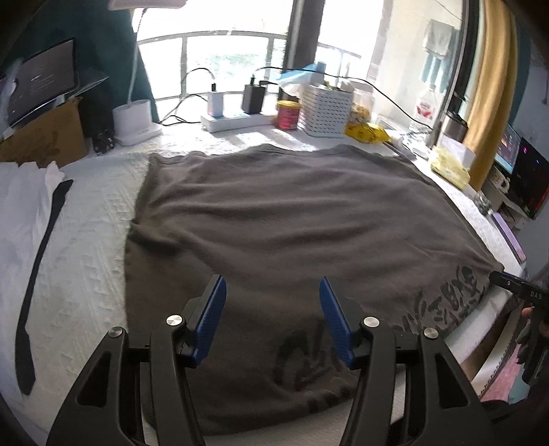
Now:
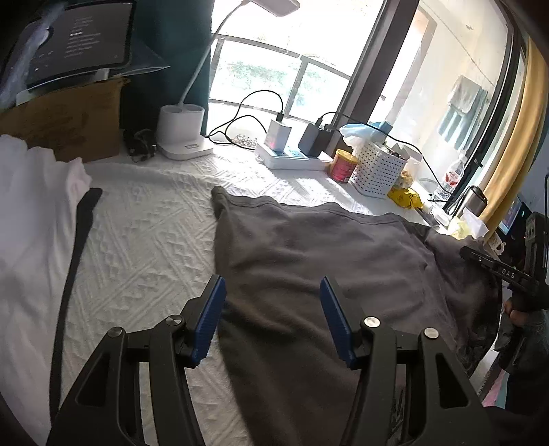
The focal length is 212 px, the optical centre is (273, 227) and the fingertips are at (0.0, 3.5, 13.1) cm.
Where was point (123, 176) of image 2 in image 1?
[87, 167]
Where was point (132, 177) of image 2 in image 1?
[94, 166]
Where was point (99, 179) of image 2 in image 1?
[71, 174]
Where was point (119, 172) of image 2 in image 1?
[85, 165]
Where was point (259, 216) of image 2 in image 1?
[184, 166]
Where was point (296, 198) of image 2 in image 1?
[229, 148]
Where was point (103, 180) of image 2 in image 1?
[73, 173]
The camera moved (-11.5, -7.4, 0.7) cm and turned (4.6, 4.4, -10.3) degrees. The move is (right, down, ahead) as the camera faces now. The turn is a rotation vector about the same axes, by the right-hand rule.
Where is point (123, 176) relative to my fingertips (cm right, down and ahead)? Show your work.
In image 1: (87, 167)
Lens distortion: too large to triangulate
Depth by eye ≈ 22.9 cm
Right of the camera ≈ -20.4 cm
Down from the camera ≈ -6.8 cm
From the fingertips = (right, down, depth) - fingertips = (-20.4, -6.8, 22.9) - (0.0, 3.5, 13.1) = (-20.4, -10.3, 9.8) cm
Would closing now pinch that exact spot? no
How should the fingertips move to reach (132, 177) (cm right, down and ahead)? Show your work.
In image 1: (94, 166)
Lens distortion: too large to triangulate
Depth by eye ≈ 23.6 cm
Right of the camera ≈ -19.1 cm
Down from the camera ≈ -6.7 cm
From the fingertips = (right, down, depth) - fingertips = (-19.1, -6.7, 23.6) - (0.0, 3.5, 13.1) = (-19.1, -10.2, 10.5) cm
Would closing now pinch that exact spot? no
